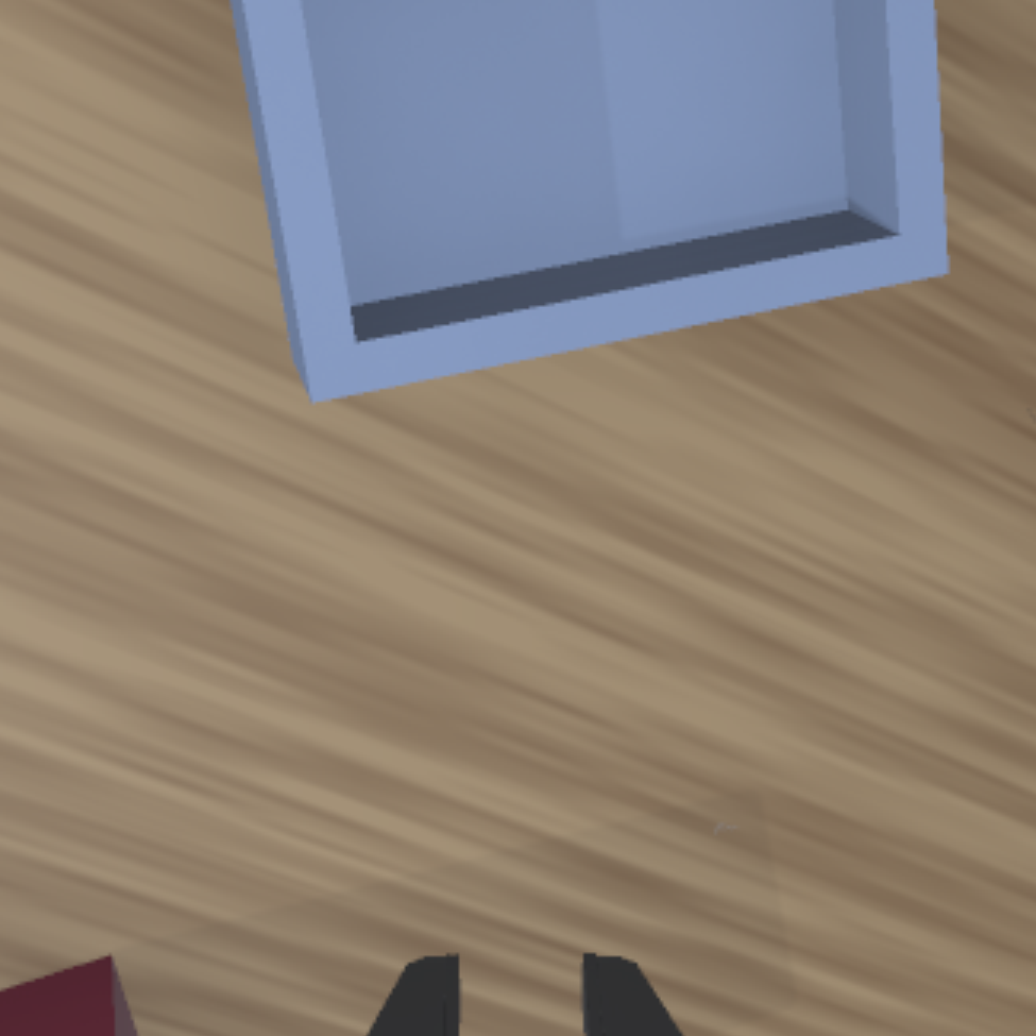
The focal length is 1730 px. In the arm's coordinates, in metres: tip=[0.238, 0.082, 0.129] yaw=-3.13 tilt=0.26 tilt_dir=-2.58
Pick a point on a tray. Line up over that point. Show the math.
Tray: at (591, 84)
Going straight down, the gripper lands at: (329, 497)
Error right in the image ≈ 0.038 m
Error up in the image ≈ 0.060 m
Image right, in the arm's axes = (cos(yaw), sin(yaw)) = (cos(-3.13), sin(-3.13)) = (-1.000, -0.012)
Image up, in the arm's axes = (-sin(yaw), cos(yaw)) = (0.012, -1.000)
Move = error right × image right + error up × image up = 0.038 × (-1.000, -0.012) + 0.060 × (0.012, -1.000) = (-0.037, -0.060) m
Goal = tip + move = (0.238, 0.082) + (-0.037, -0.060) = (0.201, 0.022) m
Distance to move = √((-0.037)² + (-0.060)²) = 0.070 m
Lined up already (within 0.02 m)? 0.070 ≥ 0.02, so no
